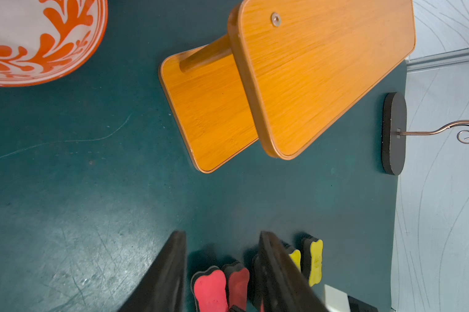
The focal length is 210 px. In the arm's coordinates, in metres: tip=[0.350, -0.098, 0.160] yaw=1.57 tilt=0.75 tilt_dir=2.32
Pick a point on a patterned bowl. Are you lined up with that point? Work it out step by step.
Patterned bowl: at (20, 2)
Where the gripper would land if it went straight down: (143, 181)
Error right in the image ≈ -0.093 m
Error up in the image ≈ 0.140 m
Image right, in the arm's axes = (cos(yaw), sin(yaw)) = (cos(1.57), sin(1.57)) = (0.001, 1.000)
Image up, in the arm's axes = (-sin(yaw), cos(yaw)) = (-1.000, 0.001)
Move = error right × image right + error up × image up = -0.093 × (0.001, 1.000) + 0.140 × (-1.000, 0.001) = (-0.140, -0.093) m
Goal = tip + move = (0.350, -0.098) + (-0.140, -0.093) = (0.210, -0.191) m
Length of the move = √((-0.140)² + (-0.093)²) = 0.168 m
Lined up (within 0.02 m)? 0.168 ≥ 0.02, so no
